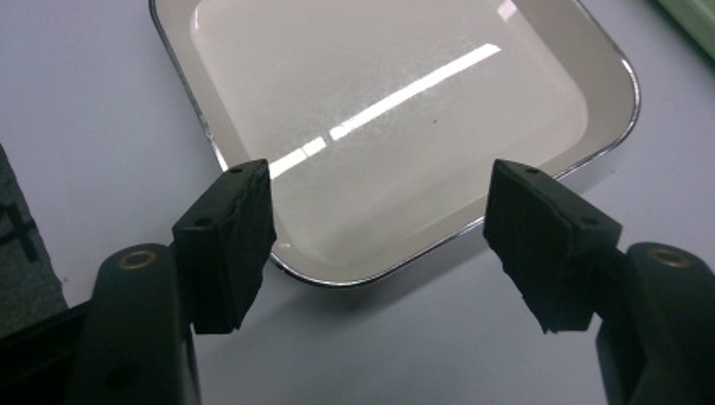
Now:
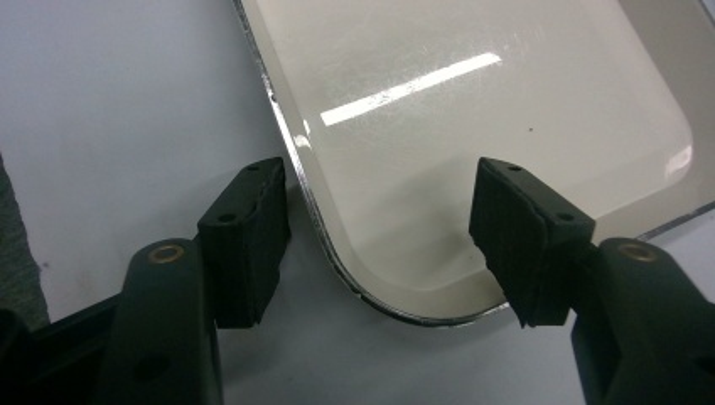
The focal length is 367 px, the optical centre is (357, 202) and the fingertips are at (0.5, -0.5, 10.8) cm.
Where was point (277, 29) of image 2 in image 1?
[218, 77]
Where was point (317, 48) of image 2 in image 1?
[251, 87]
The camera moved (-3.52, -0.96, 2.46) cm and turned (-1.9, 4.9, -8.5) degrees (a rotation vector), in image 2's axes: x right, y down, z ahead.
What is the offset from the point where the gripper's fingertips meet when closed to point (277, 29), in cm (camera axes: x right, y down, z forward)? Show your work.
In image 1: (218, 77)
Lens distortion: small
Without the rotation = (218, 77) rotated by (1.9, -4.9, 8.5) degrees = (201, 36)
Parallax in x = 201 - 277 = -76 px
Pixels from centre = 201 - 357 = -156 px
Depth = (focal length * move right - pixels from centre * move ahead) / parallax = (367 * (-3.52) - (-156) * 2.46) / (-76) = (-1291.84 - (-383.76)) / (-76) = -908.08 / (-76) = 11.9 cm
Right of the camera = (x - centre x) * depth / focal length = (277 - 357) * 11.9 / 367 = -2.6 cm
Down from the camera = (y - centre y) * depth / focal length = (29 - 202) * 11.9 / 367 = -5.6 cm
Offset = (right, down, depth) - fingertips = (-2.6, -5.6, 11.9) - (0.5, -0.5, 10.8) = (-3.1, -5.1, 1.1) cm
If I closed now, would that point be between the fingertips? no
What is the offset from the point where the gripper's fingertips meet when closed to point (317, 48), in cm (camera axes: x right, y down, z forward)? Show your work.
In image 1: (251, 87)
Lens distortion: small
Without the rotation = (251, 87) rotated by (1.9, -4.9, 8.5) degrees = (235, 53)
Parallax in x = 235 - 317 = -82 px
Pixels from centre = 235 - 357 = -122 px
Depth = (focal length * move right - pixels from centre * move ahead) / parallax = (367 * (-3.52) - (-122) * 2.46) / (-82) = (-1291.84 - (-300.12)) / (-82) = -991.72 / (-82) = 12.1 cm
Right of the camera = (x - centre x) * depth / focal length = (317 - 357) * 12.1 / 367 = -1.3 cm
Down from the camera = (y - centre y) * depth / focal length = (48 - 202) * 12.1 / 367 = -5.1 cm
Offset = (right, down, depth) - fingertips = (-1.3, -5.1, 12.1) - (0.5, -0.5, 10.8) = (-1.8, -4.6, 1.3) cm
If I closed now, would that point be between the fingertips? no
